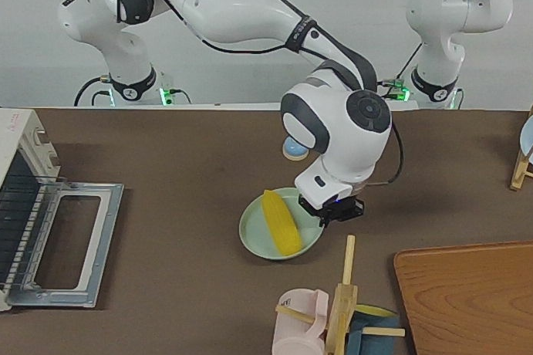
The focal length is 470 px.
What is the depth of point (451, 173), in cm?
112.7
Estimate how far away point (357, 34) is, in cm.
178.8
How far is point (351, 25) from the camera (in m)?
1.761
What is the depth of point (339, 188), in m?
0.770
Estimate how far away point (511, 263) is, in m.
0.986
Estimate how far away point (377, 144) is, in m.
0.688
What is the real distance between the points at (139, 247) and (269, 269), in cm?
28.0
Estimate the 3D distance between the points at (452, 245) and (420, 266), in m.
0.087
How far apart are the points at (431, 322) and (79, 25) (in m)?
0.980
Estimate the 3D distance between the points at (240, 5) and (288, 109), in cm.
18.0
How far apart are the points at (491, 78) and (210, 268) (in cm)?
158.8
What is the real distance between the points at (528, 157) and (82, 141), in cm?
106.9
